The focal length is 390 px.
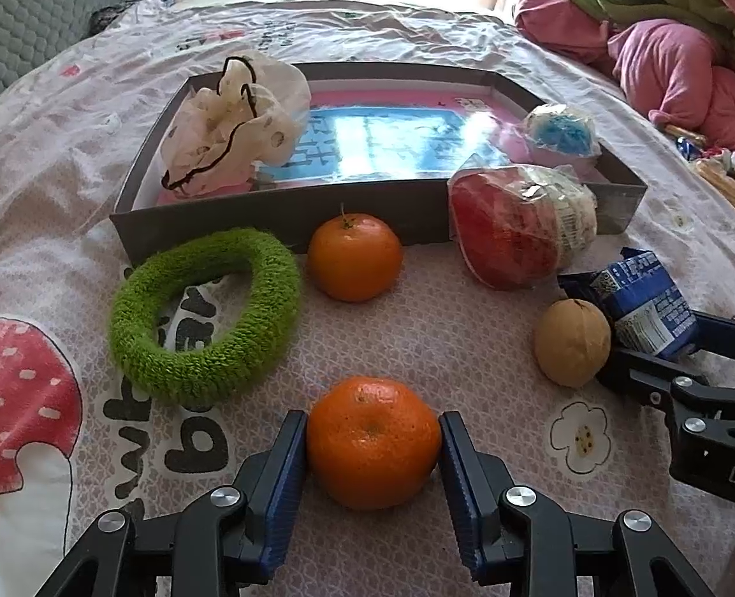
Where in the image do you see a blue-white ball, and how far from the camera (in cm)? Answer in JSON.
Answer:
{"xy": [562, 128], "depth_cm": 21.1}

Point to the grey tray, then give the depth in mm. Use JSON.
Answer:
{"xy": [269, 217], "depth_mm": 161}

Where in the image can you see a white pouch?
(231, 128)

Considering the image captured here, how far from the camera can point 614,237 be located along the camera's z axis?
8.65 inches

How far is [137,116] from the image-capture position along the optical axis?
0.278m

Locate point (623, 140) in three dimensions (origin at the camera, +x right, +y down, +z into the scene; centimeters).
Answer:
(30.4, -19.5, 37.3)

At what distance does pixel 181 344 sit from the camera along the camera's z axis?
132mm

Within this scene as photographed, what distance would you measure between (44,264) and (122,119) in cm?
18.0

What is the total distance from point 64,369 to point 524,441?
0.176 metres

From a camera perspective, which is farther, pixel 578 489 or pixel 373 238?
pixel 373 238

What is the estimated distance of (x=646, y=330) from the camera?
0.448 ft

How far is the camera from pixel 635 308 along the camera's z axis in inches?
5.56

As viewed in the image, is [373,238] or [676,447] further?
[373,238]

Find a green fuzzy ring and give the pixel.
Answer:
(205, 313)

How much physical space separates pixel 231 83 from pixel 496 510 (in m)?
0.255

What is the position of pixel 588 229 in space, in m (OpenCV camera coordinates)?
(0.091, -0.030, 0.144)

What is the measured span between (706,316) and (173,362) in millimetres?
230

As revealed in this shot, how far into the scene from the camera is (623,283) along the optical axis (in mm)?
147

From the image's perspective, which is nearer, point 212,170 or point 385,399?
point 385,399

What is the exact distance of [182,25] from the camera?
0.553 metres

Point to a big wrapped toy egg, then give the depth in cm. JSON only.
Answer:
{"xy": [517, 227], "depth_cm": 14.2}

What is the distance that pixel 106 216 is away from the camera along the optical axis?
0.195 meters

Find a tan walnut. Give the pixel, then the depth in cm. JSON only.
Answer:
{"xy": [572, 341], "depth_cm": 13.0}
